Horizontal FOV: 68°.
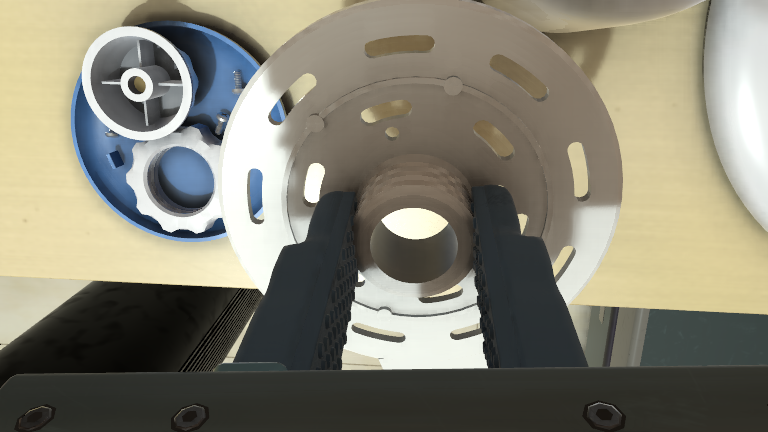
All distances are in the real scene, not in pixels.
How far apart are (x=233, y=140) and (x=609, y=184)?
0.350ft

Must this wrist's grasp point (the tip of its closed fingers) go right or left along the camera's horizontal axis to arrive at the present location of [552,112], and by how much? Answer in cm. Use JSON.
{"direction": "right", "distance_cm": 3.6}

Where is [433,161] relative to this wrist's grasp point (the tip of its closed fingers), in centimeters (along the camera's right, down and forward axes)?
(0.5, -1.6, -0.4)

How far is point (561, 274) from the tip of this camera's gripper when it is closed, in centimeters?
5.0

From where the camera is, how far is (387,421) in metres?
0.069

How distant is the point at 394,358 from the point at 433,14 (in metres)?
0.112

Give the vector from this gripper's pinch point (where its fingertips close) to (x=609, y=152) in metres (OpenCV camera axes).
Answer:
(0.053, -0.018, -0.007)

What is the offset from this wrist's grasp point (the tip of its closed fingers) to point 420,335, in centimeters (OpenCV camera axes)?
(0.3, 3.9, 2.6)

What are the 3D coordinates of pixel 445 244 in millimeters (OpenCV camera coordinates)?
(18, 8, 165)

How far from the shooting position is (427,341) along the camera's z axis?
191mm

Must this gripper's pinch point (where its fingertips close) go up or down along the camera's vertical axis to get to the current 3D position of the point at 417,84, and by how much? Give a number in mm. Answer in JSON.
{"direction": "up", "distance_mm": 36}

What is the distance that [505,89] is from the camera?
150 millimetres

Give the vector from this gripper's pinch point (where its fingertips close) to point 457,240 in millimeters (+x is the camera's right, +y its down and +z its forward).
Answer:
(10, 5, -16)

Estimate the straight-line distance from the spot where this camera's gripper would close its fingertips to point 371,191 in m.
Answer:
0.019

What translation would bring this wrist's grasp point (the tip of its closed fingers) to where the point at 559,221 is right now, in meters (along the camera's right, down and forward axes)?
(0.042, 0.001, 0.003)

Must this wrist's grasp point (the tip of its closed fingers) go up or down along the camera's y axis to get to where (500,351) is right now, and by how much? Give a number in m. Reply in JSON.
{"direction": "down", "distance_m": 0.022}

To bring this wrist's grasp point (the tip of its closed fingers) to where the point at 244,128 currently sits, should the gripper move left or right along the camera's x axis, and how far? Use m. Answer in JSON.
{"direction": "left", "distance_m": 0.048}

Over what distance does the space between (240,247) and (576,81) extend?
10.9cm

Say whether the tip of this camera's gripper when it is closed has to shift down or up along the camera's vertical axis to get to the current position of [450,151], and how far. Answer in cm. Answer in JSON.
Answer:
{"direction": "up", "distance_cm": 1.9}

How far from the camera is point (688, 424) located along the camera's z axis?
0.065m
